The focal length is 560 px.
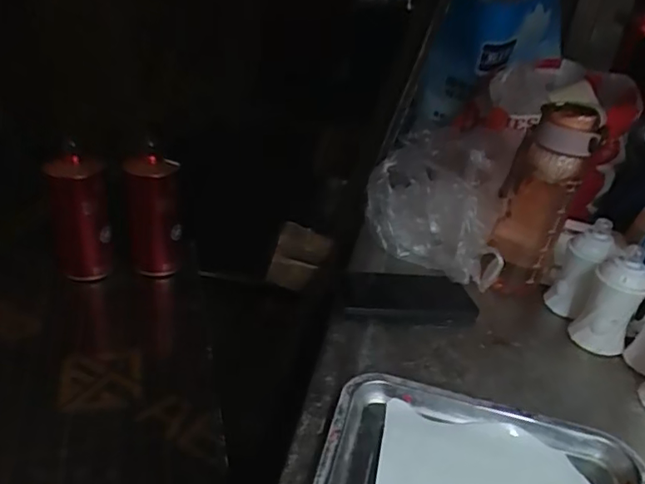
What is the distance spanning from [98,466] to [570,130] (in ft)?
1.99

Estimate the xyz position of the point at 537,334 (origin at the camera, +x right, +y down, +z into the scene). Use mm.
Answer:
(245, 106, 635)

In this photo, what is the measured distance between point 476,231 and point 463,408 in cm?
25.0

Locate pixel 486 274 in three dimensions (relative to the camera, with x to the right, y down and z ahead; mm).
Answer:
(197, 40, 673)

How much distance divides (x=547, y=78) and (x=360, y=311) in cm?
62.7

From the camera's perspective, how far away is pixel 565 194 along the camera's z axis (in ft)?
2.03

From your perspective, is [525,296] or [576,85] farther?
[576,85]

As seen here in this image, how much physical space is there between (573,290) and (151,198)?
2.037 feet

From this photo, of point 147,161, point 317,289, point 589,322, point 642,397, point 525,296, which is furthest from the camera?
point 317,289

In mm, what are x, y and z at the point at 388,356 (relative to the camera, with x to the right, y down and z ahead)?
(68, 118, 573)

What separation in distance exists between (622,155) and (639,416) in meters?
0.52

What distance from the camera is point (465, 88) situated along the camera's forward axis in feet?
3.28

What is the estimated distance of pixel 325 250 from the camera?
930mm

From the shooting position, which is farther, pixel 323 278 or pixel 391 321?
pixel 323 278

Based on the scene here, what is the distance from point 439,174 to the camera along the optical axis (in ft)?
2.55

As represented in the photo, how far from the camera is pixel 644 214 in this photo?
32.43 inches

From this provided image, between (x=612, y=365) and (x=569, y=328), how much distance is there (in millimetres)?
59

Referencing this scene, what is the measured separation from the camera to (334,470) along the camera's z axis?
0.42 m

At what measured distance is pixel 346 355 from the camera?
1.819 feet

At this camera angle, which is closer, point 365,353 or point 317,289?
point 365,353

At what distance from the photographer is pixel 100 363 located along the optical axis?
0.72 m

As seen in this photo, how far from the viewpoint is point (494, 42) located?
0.91m

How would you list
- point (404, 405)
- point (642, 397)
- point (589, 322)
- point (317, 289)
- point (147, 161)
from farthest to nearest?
point (317, 289) → point (147, 161) → point (589, 322) → point (642, 397) → point (404, 405)
